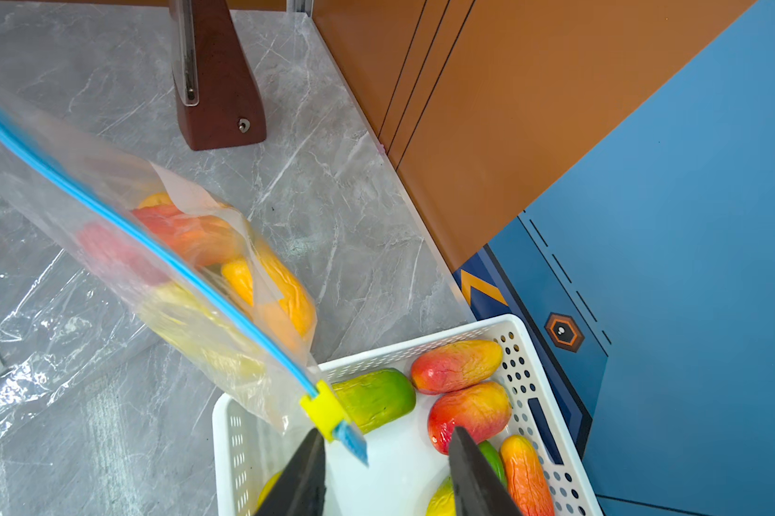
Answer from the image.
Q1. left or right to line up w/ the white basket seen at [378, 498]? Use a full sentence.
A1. Compared with the jaws, the white basket seen at [378, 498] is off to the left.

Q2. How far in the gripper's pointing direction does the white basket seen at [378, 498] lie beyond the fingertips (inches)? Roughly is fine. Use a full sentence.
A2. The axial distance from the jaws to the white basket seen at [378, 498] is 5 inches.

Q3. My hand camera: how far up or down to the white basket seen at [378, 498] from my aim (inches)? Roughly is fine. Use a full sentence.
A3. In the gripper's frame, the white basket seen at [378, 498] sits relative to its pointing line, up or down, at 11 inches down.

